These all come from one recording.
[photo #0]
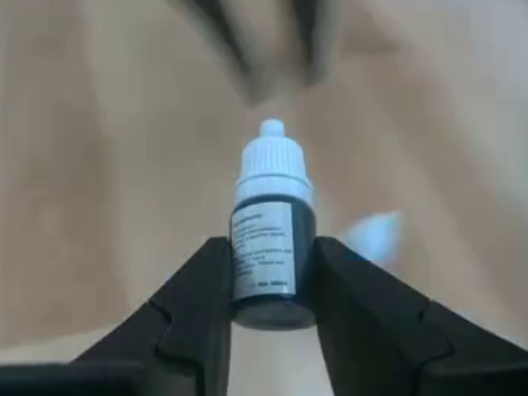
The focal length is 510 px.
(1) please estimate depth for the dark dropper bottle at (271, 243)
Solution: 9.8 cm.
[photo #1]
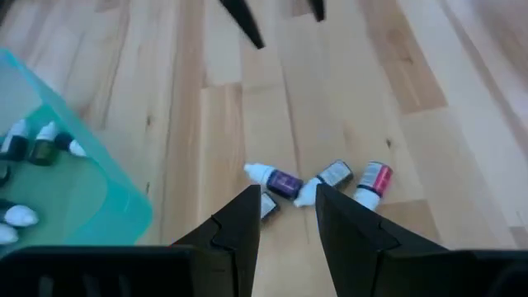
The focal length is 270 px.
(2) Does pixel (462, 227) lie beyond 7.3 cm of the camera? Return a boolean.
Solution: True
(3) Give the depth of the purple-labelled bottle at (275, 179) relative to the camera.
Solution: 20.6 cm.
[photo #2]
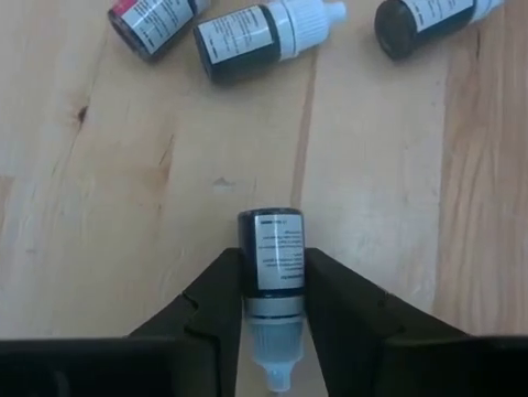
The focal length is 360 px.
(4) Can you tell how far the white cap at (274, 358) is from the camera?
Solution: 9.5 cm.
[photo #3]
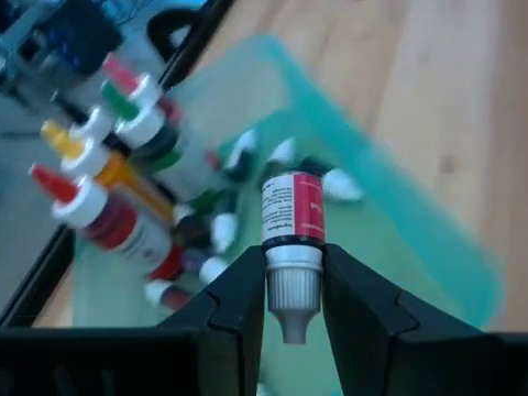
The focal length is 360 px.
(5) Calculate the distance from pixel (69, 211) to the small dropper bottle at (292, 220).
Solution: 15.1 cm.
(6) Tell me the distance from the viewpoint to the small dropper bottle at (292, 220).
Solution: 9.9 cm.
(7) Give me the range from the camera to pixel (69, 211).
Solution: 19.6 cm.
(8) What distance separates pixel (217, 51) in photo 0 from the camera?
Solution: 25.3 cm.
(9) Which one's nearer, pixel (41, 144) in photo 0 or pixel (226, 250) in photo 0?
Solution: Pixel (226, 250) in photo 0.
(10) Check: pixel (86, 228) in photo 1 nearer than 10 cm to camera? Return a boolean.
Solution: False
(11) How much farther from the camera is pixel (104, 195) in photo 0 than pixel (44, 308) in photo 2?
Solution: 9.2 cm.
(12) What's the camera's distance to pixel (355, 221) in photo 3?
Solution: 22.5 cm.
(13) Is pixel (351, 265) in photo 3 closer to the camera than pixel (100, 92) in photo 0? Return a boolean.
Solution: True
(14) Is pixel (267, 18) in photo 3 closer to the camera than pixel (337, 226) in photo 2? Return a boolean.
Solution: False
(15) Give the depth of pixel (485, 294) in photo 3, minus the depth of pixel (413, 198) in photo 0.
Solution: -4.4 cm.
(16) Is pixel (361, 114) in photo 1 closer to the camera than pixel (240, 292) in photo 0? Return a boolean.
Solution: False
